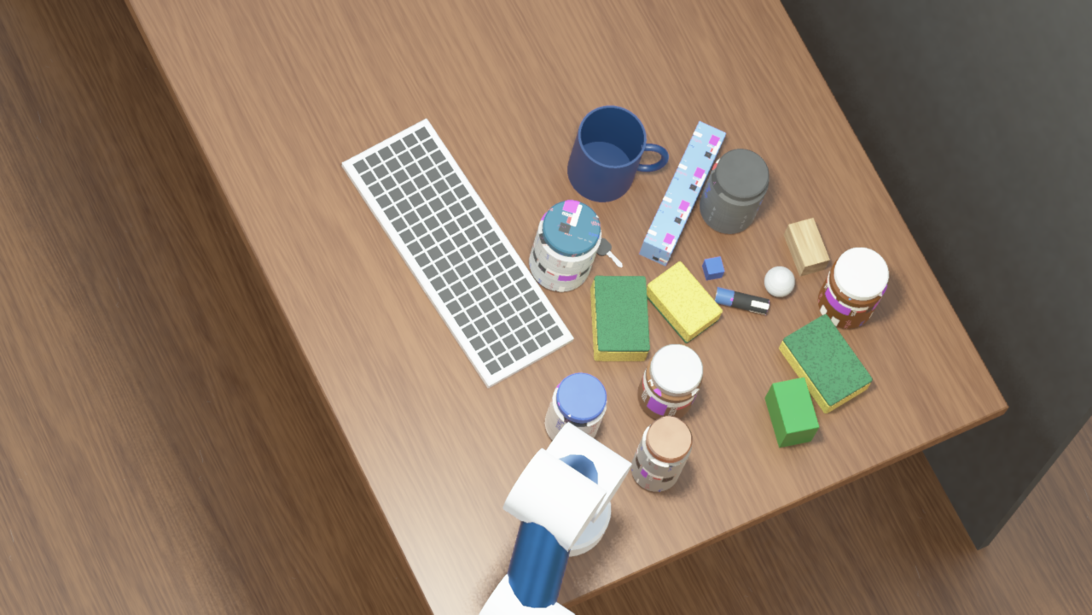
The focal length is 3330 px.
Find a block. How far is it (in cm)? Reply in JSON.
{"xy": [712, 268], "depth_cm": 433.6}
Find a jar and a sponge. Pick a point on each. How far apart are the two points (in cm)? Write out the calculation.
Jar: pixel (670, 382), depth ≈ 418.0 cm
Sponge: pixel (619, 319), depth ≈ 427.2 cm
Difference in the image plane ≈ 10.0 cm
Depth difference = 427.2 - 418.0 = 9.2 cm
Straight-line distance = sqrt(difference in the image plane^2 + depth difference^2) = sqrt(10.0^2 + 9.2^2) = 13.6 cm
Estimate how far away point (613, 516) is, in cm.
421.2
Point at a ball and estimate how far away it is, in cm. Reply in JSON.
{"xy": [779, 281], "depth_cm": 432.3}
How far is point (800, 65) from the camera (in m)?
4.49
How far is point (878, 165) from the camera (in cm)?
489.1
